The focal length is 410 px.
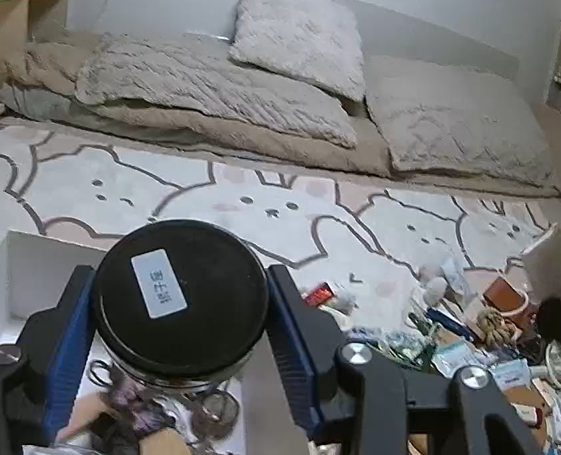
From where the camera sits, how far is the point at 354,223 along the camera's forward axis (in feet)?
2.528

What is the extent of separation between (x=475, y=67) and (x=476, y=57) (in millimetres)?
93

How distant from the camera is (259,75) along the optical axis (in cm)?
97.6

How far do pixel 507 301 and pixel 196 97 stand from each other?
0.749 m

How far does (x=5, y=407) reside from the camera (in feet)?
0.198

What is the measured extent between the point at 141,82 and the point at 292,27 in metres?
0.448

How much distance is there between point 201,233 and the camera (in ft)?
0.393

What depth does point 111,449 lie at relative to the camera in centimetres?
26.8

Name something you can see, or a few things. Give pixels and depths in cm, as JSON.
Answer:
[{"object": "white box", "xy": [41, 267], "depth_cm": 34.2}, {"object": "black lid", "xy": [179, 307], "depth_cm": 10.5}]

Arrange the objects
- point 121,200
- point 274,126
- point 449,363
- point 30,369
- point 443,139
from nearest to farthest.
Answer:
1. point 30,369
2. point 449,363
3. point 121,200
4. point 274,126
5. point 443,139

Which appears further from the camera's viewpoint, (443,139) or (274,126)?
(443,139)

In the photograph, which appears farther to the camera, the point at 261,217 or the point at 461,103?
the point at 461,103

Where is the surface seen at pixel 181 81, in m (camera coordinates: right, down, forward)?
(-0.212, -0.323, 0.845)

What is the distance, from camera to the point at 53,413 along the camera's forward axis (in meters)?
0.069

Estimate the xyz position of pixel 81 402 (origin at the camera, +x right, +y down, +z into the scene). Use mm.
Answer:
(-162, 160, 307)

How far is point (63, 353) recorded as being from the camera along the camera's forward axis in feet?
0.258

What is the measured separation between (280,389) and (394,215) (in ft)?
1.949

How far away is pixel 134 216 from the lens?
0.619 metres
